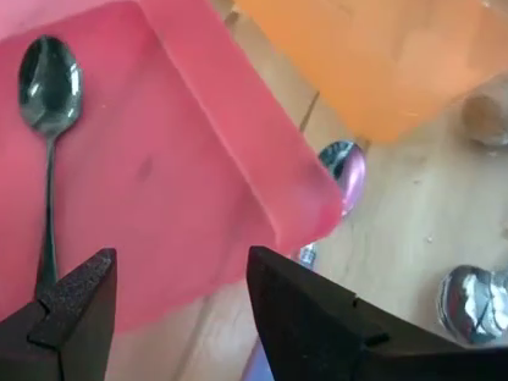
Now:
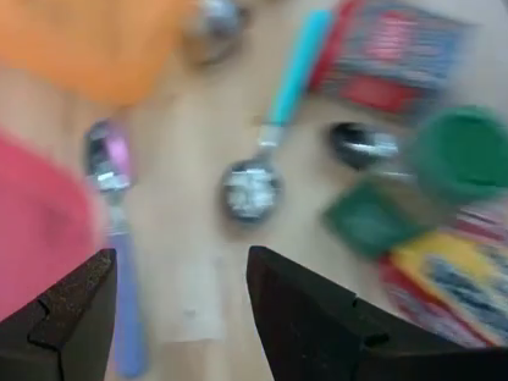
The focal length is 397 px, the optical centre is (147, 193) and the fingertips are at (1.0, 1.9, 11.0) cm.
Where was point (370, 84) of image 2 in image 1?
out of view
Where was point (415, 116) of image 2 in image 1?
out of view
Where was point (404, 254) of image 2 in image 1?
out of view
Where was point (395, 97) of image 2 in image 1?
out of view
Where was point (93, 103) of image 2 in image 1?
[337, 119]
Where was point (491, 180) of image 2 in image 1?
out of view
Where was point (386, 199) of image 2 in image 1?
out of view
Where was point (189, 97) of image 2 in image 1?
[441, 169]
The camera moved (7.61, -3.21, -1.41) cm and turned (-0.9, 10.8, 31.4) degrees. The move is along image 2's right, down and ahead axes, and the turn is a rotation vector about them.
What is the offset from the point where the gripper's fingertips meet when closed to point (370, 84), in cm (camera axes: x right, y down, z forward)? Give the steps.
Same point in image 1: out of view, so can't triangulate
Depth ≈ 26.3 cm
Right of the camera ≈ 15.0 cm
Down from the camera ≈ -7.3 cm
Offset = (right, down, depth) − fingertips = (15.0, -7.3, 26.3) − (1.0, 1.9, 11.0) = (14.0, -9.2, 15.3) cm
Is that point where the fingertips would close? no
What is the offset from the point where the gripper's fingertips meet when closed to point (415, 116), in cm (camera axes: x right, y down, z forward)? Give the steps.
Same point in image 1: out of view, so can't triangulate
Depth ≈ 27.0 cm
Right of the camera ≈ 18.5 cm
Down from the camera ≈ -5.3 cm
Offset = (right, down, depth) − fingertips = (18.5, -5.3, 27.0) − (1.0, 1.9, 11.0) = (17.5, -7.2, 16.0) cm
Is that point where the fingertips would close? no
